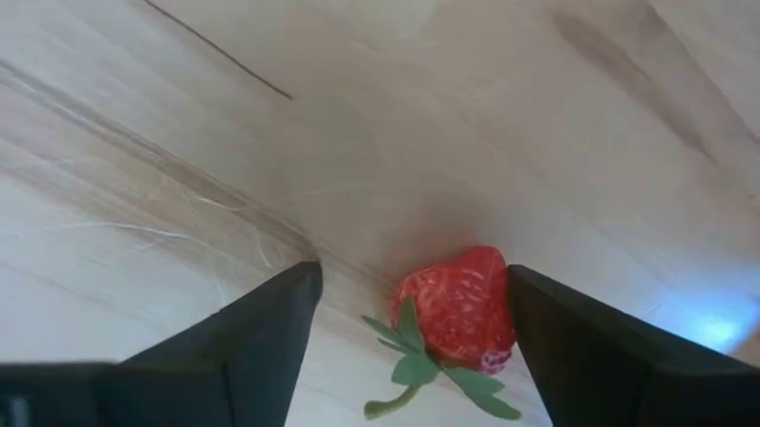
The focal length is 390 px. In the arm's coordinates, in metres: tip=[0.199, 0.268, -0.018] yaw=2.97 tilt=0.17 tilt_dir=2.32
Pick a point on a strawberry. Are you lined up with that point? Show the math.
Strawberry: at (457, 311)
Where the gripper would land: (417, 279)
Offset right in the picture ≈ 0.007 m
Offset up in the picture ≈ 0.000 m
Picture right, in the arm's axes = (cos(yaw), sin(yaw)) = (cos(2.97), sin(2.97)) = (-0.985, 0.171)
Picture up, in the arm's axes = (-sin(yaw), cos(yaw)) = (-0.171, -0.985)
Move = offset right × picture right + offset up × picture up = 0.007 × (-0.985, 0.171) + 0.000 × (-0.171, -0.985) = (-0.007, 0.001) m
New position = tip + move = (0.199, 0.268) + (-0.007, 0.001) = (0.192, 0.269) m
Distance to move = √((-0.007)² + 0.001²) = 0.007 m
Lined up (within 0.02 m)? 0.007 < 0.02, so yes
